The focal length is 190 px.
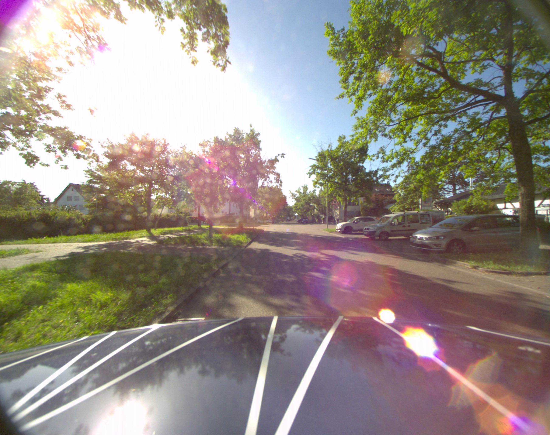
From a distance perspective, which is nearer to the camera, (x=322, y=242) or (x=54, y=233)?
(x=322, y=242)

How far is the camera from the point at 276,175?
20.9 metres

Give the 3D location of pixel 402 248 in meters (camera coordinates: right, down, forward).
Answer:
(6.73, 1.53, 10.30)

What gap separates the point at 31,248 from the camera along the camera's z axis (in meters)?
10.2

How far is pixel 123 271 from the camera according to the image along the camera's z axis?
17.9 ft

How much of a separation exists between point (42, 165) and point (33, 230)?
11.1 metres

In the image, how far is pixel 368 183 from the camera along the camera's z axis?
18820 mm

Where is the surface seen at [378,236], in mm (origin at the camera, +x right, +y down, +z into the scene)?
(6590, 1073, 12445)

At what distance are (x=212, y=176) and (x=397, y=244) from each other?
12.0 meters

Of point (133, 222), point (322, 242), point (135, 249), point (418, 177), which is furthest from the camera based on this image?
point (133, 222)

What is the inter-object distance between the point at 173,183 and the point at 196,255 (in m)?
10.2

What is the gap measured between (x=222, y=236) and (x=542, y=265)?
15235 mm

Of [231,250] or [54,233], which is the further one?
[54,233]

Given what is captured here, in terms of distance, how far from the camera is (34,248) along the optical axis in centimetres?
1025

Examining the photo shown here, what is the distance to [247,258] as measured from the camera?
26.4 ft

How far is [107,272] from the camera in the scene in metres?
5.35

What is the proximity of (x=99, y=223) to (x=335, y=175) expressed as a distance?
26199 millimetres

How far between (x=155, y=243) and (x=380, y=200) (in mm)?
40183

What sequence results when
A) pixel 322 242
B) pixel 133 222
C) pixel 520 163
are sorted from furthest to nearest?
pixel 133 222 > pixel 322 242 > pixel 520 163

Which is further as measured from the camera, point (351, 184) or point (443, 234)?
point (351, 184)

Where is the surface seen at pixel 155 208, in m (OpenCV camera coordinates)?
(-15.18, -1.40, 24.39)

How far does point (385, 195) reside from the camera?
39676mm

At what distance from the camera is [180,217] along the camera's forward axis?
34.7 meters
